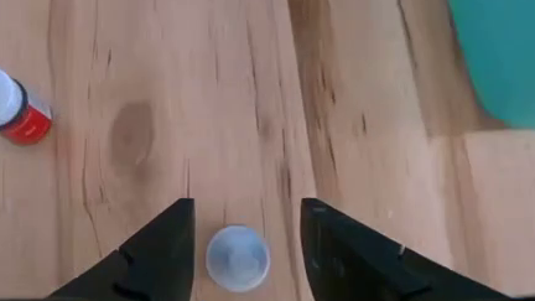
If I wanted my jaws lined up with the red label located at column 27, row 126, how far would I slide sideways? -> left by 7.4 cm
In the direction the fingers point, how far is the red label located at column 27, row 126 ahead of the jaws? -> 3.5 cm
